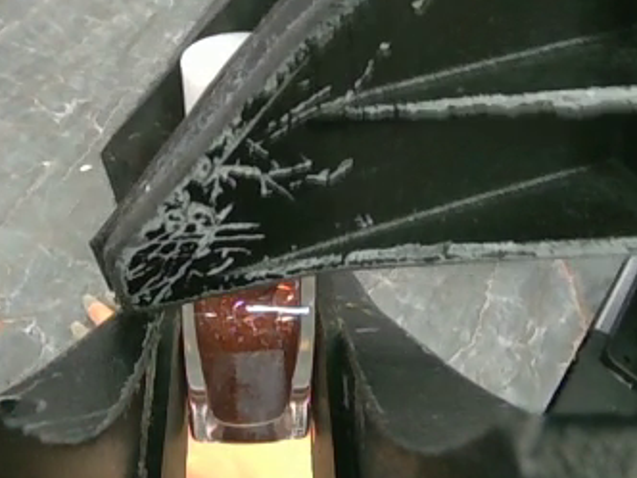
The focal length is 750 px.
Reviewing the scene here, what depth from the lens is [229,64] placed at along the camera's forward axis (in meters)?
0.096

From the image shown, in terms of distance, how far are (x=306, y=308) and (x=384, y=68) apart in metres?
0.039

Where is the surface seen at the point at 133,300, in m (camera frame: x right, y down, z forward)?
(-0.025, 0.008, 0.102)

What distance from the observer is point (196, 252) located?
0.322 feet

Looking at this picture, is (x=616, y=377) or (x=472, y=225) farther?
(x=616, y=377)

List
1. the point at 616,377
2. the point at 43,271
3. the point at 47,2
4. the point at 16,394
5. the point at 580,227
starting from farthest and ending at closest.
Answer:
1. the point at 47,2
2. the point at 616,377
3. the point at 43,271
4. the point at 580,227
5. the point at 16,394

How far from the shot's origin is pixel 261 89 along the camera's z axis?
8.6cm

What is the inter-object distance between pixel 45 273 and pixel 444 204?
0.421m

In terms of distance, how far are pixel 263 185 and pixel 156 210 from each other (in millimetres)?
14

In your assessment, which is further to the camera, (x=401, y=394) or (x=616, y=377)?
(x=616, y=377)

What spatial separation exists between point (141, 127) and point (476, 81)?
0.049m

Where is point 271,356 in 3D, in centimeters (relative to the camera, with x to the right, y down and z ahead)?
(-0.7, 1.7, 11.3)

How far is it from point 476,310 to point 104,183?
0.285m

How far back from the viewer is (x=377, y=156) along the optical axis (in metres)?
0.095

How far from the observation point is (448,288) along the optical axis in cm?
56.7

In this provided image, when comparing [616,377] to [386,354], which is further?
[616,377]

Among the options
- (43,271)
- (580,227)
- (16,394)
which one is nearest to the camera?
(16,394)

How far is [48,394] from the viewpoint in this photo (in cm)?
8.0

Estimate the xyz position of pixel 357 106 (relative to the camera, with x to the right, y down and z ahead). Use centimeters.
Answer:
(0.5, -1.6, 9.0)

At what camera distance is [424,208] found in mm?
102

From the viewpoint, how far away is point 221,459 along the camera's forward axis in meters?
0.417

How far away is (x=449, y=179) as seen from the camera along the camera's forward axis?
0.100m

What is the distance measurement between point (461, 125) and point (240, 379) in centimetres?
5.0
